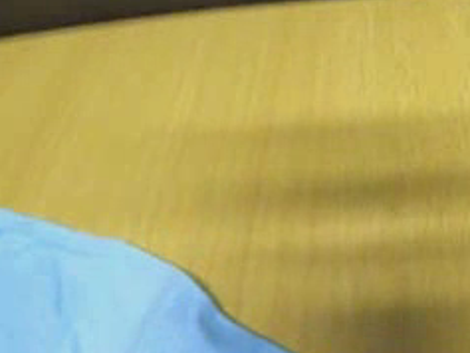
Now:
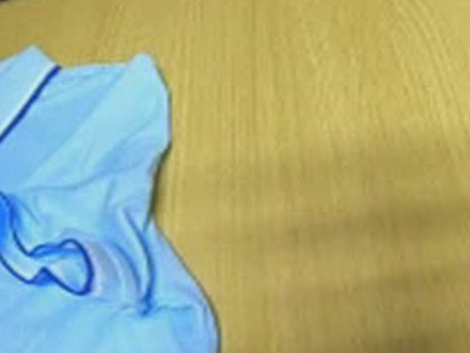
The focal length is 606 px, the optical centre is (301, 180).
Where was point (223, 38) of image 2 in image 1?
[210, 199]
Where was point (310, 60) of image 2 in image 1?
[349, 286]
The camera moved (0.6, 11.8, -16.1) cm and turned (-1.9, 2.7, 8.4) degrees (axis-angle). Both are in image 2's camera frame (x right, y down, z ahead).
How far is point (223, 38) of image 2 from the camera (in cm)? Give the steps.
Same point in image 1: (210, 199)
Lens distortion: too large to triangulate
Depth ≈ 40.3 cm
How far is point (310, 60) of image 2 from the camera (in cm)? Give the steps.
Same point in image 1: (349, 286)
Lens distortion: too large to triangulate
Depth ≈ 37.0 cm
